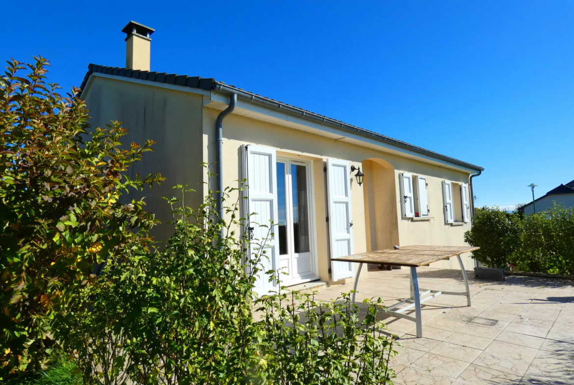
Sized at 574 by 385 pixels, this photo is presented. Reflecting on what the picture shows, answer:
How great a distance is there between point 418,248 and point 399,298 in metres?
0.78

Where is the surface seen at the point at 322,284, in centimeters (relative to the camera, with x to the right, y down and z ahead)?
(63, 164, 567)

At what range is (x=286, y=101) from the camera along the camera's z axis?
4996 mm

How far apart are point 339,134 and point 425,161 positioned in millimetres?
4457

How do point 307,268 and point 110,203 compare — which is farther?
point 307,268

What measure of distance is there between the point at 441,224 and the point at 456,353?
7810mm

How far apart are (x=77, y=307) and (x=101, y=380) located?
605 millimetres

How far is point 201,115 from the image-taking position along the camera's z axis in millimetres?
4383

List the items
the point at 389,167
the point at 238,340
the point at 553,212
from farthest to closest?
1. the point at 389,167
2. the point at 553,212
3. the point at 238,340

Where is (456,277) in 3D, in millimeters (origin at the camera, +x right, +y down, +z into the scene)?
(3413, 1709, 6426)

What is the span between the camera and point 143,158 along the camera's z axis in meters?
5.20

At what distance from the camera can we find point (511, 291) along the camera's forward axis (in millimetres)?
5086

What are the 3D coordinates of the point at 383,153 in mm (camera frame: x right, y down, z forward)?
(2350, -957, 7777)

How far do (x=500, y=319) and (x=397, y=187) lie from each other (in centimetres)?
477

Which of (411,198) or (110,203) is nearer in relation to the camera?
(110,203)

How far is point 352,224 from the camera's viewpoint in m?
6.52

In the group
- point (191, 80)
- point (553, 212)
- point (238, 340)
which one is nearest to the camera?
point (238, 340)

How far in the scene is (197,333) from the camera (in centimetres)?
160

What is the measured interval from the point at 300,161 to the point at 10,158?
4.54m

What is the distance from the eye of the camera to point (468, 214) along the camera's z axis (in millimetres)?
11547

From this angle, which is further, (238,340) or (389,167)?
(389,167)

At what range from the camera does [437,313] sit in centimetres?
401

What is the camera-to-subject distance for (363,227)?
22.3ft
